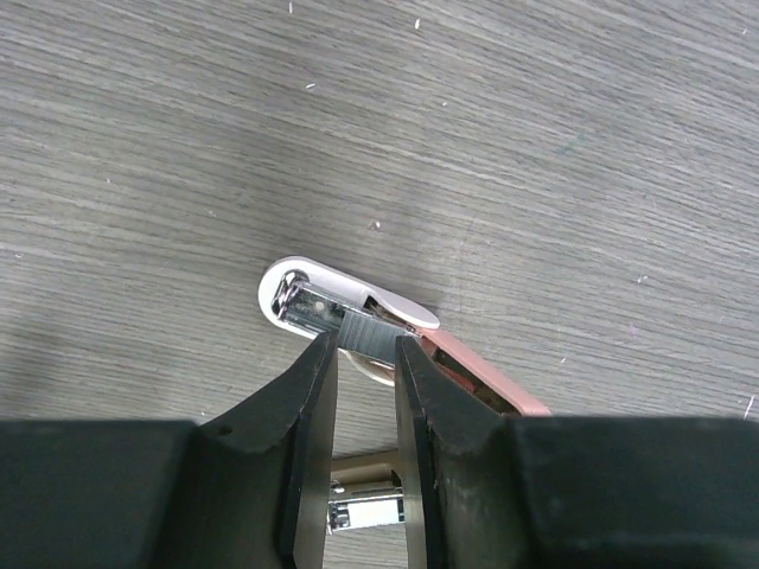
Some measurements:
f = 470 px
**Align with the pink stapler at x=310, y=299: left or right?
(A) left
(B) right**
(A)

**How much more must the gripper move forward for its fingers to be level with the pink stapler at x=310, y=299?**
0.9 in.

